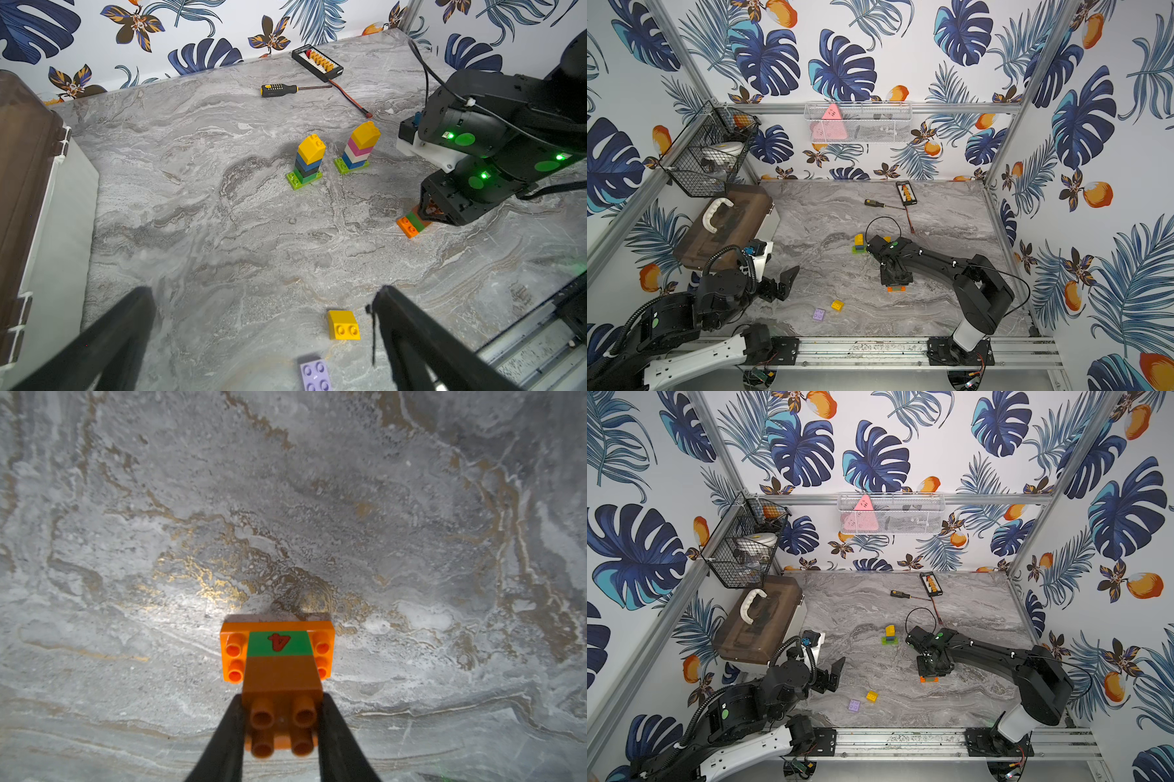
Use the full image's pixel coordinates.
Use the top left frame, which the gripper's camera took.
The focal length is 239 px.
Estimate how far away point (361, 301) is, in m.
0.350
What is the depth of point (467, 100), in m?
0.217
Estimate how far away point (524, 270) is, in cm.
38.1
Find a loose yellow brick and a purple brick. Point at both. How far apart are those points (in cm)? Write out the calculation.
Loose yellow brick: pixel (343, 325), depth ≈ 30.8 cm
Purple brick: pixel (315, 374), depth ≈ 28.7 cm
Difference across the image ≈ 5.9 cm
Depth difference = 30.8 − 28.7 = 2.1 cm
Straight-line distance = √(difference across the image² + depth difference²) = √(5.9² + 2.1²) = 6.3 cm
